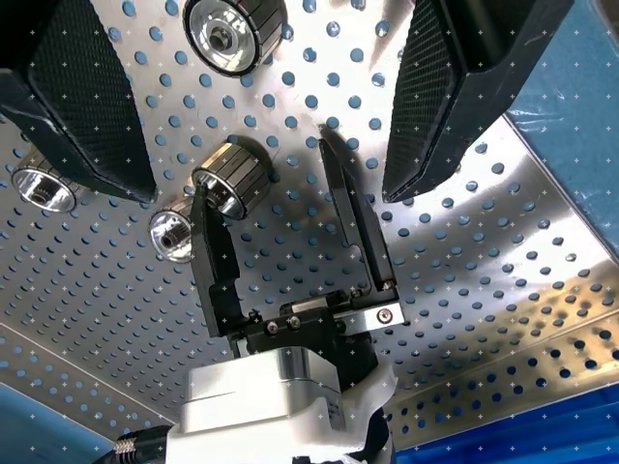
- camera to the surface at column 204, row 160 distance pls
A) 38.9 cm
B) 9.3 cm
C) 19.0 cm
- C)
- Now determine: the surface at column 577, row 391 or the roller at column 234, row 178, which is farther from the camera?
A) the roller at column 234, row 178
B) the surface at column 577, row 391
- B)
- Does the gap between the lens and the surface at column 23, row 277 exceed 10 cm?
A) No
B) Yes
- B)
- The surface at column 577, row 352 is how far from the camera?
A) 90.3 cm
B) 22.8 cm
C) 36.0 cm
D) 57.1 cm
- B)
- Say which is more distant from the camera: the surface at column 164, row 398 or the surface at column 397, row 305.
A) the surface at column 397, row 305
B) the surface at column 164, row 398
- B)
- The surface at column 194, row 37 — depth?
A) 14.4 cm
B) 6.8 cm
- A)
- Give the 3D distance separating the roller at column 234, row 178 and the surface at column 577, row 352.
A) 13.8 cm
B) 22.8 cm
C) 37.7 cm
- B)
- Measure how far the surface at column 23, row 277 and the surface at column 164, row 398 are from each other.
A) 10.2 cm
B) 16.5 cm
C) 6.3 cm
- B)
